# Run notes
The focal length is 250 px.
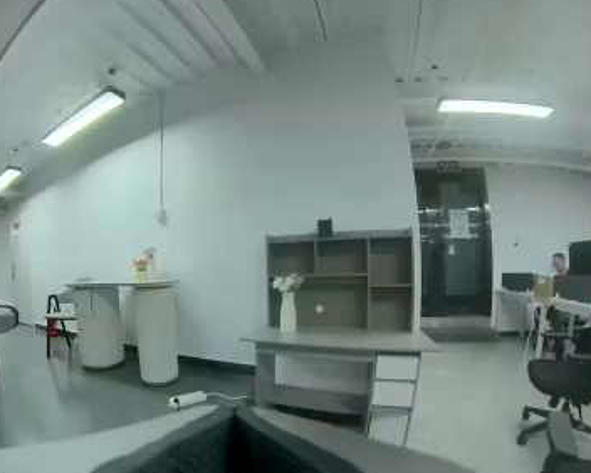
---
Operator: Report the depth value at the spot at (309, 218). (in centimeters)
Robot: 182 cm
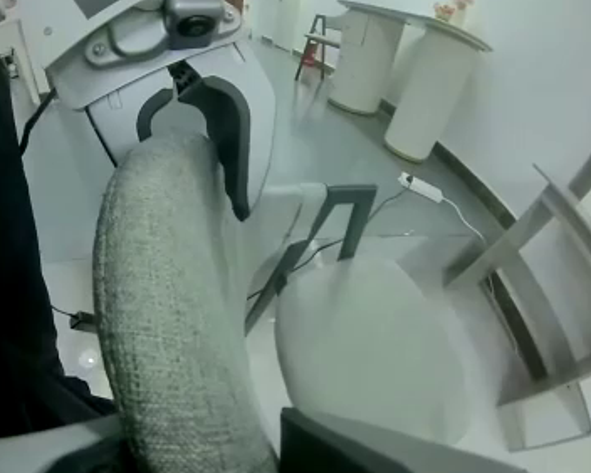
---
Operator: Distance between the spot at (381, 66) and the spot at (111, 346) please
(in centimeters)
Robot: 223 cm
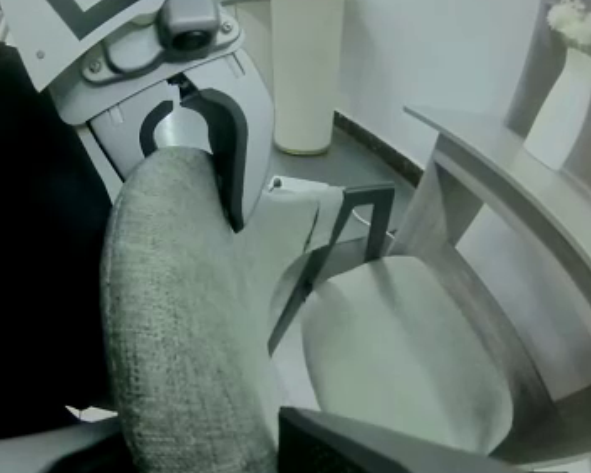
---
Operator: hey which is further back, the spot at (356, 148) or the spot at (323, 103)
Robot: The spot at (356, 148)
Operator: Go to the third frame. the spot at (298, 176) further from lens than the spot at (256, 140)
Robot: Yes
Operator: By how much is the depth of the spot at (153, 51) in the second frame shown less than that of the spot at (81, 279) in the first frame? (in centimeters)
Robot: 216 cm
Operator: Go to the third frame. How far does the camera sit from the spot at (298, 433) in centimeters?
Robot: 8 cm
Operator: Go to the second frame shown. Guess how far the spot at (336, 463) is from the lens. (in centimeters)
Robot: 6 cm
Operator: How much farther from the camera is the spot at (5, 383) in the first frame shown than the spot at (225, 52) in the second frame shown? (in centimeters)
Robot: 78 cm
